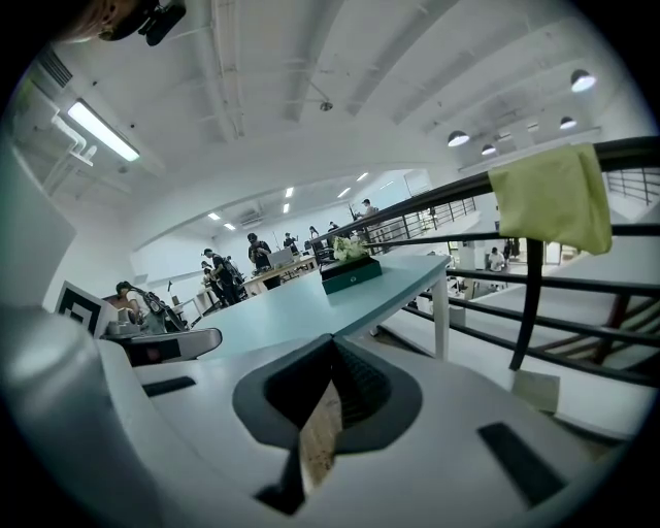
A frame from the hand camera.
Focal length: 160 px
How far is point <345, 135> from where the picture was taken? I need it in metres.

2.95

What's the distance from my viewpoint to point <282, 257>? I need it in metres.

2.60

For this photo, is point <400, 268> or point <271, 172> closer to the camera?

point <400, 268>

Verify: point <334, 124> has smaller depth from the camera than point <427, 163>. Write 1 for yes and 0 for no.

1

